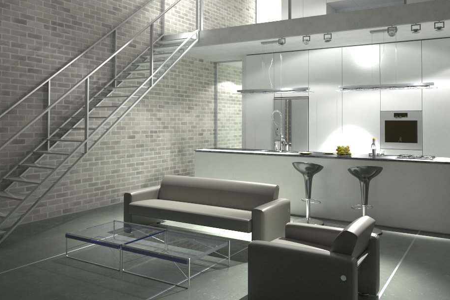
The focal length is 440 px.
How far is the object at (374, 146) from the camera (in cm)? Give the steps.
Edge pixels: (373, 137), (374, 157)
Physical size ≈ 31.2 cm
Apparent size = √((374 − 373)² + (157 − 137)²) = 20 px
Distance from the camera = focal length × physical size / apparent size = 440 × 31.2 / 20 = 686.4 cm
